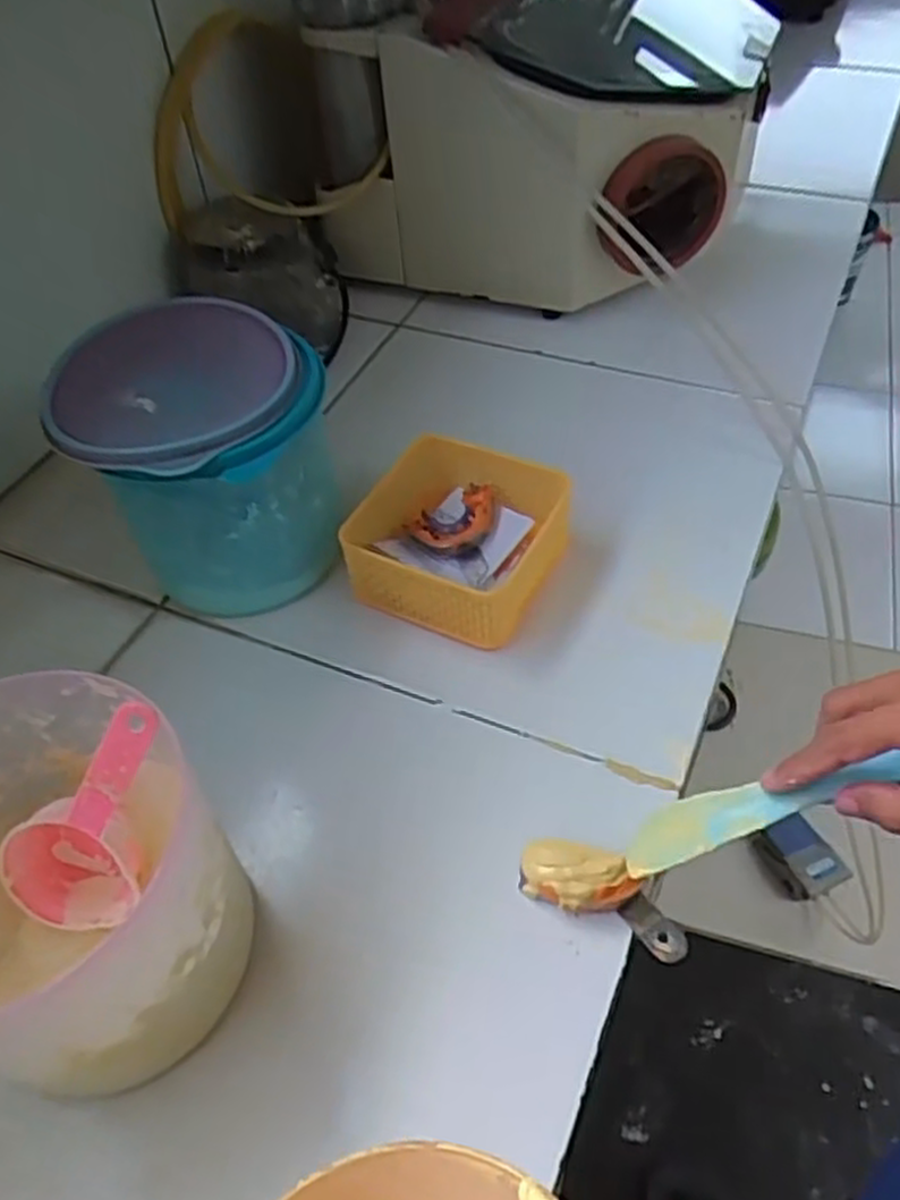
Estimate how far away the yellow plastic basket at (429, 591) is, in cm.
63.9
